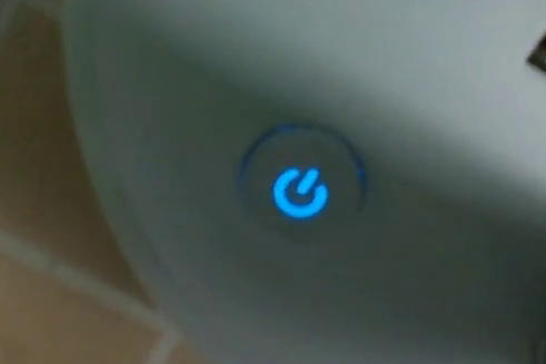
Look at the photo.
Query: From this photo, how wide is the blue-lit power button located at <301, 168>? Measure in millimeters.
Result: Roughly 16 mm
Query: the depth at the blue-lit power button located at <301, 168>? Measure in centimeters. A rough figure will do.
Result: Roughly 13 cm
